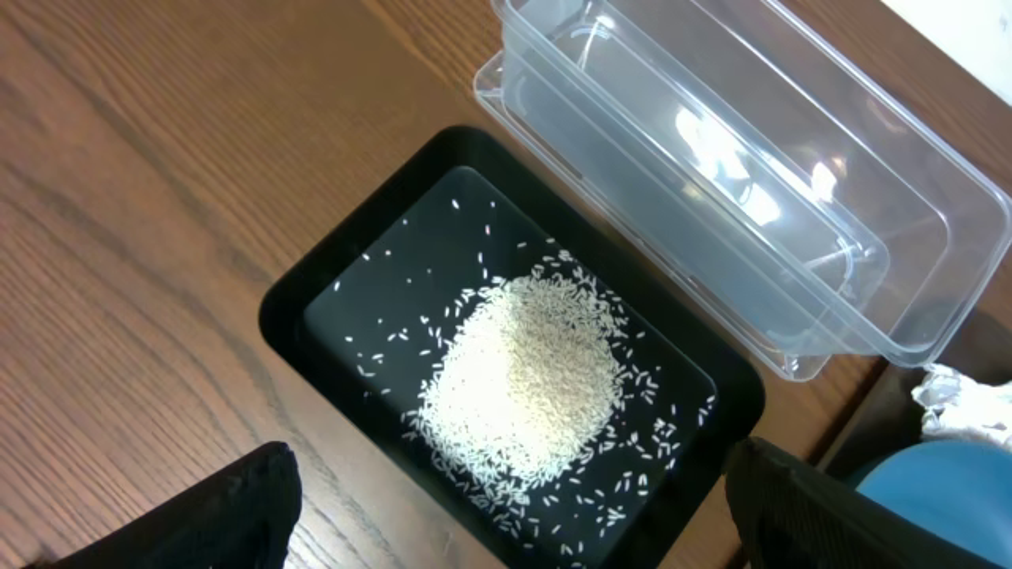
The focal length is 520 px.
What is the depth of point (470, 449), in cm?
32.6
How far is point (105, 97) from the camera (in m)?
0.353
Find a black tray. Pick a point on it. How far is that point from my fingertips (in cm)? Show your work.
Where the fingertips would meet: pixel (505, 467), depth ≈ 9.5 cm
Black tray: pixel (408, 222), depth ≈ 35.5 cm
Forward = object depth − fingertip depth = 35.5 − 9.5 = 26.0 cm
Right of the fingertips ≈ -6.9 cm
Down from the fingertips ≈ -7.8 cm
Distance = √(forward² + right² + down²) = √(26.0² + (-6.9)² + (-7.8)²) = 28.0 cm
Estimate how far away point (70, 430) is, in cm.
30.4
